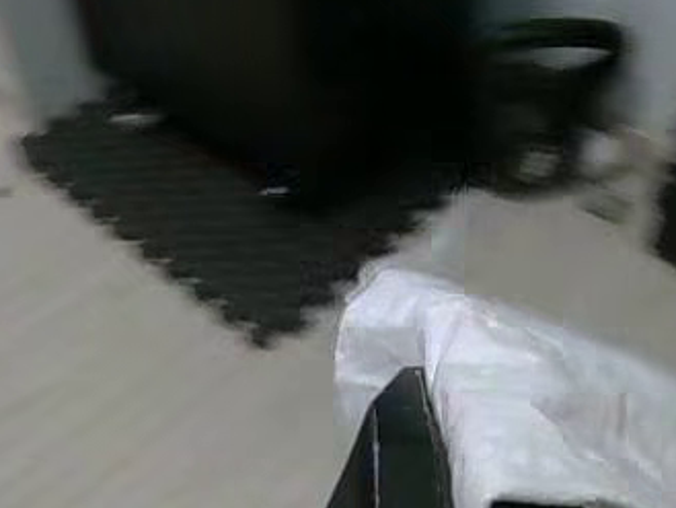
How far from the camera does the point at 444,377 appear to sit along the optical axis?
9.5 cm

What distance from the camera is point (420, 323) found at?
11.5cm

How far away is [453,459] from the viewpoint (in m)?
0.08

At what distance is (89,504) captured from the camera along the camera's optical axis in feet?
2.81

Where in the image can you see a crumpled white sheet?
(633, 459)

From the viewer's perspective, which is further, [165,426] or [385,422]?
[165,426]

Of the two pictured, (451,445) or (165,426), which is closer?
(451,445)

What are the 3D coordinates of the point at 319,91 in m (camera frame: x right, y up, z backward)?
(-0.020, 0.181, -0.942)

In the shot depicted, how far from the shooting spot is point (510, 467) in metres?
0.08

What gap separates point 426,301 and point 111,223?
1031mm

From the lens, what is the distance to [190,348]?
971mm

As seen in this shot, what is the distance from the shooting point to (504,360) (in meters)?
0.10

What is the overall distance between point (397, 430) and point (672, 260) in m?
1.00

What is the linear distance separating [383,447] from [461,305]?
0.122ft

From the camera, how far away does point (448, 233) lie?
1.07 meters

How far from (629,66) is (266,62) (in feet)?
1.52

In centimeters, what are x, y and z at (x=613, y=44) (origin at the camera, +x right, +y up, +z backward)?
(33.4, 25.3, -100.0)
